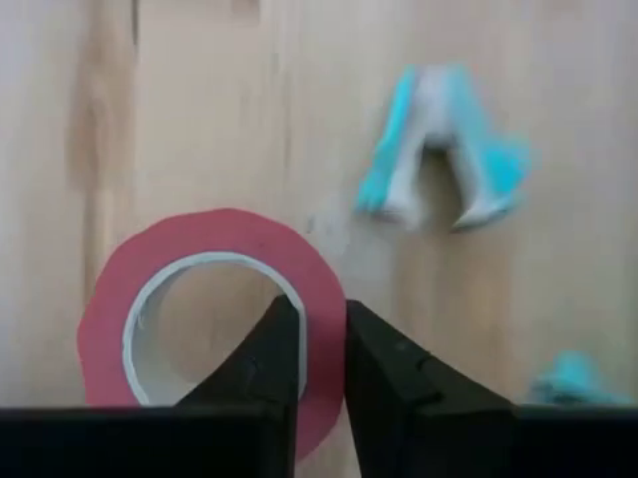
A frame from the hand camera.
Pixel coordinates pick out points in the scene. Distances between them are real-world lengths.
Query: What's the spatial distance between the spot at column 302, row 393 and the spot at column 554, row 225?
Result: Approximately 11.9 cm.
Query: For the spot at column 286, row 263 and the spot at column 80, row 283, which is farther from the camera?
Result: I'd go with the spot at column 80, row 283.
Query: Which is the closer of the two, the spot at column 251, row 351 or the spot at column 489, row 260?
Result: That would be the spot at column 251, row 351.
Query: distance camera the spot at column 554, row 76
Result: 16.9 cm from the camera.
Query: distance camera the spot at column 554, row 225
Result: 16.3 cm, roughly.
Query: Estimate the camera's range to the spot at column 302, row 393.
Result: I'd say 9.4 cm.
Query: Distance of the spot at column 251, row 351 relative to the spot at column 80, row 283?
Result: Around 9.5 cm, point to point.
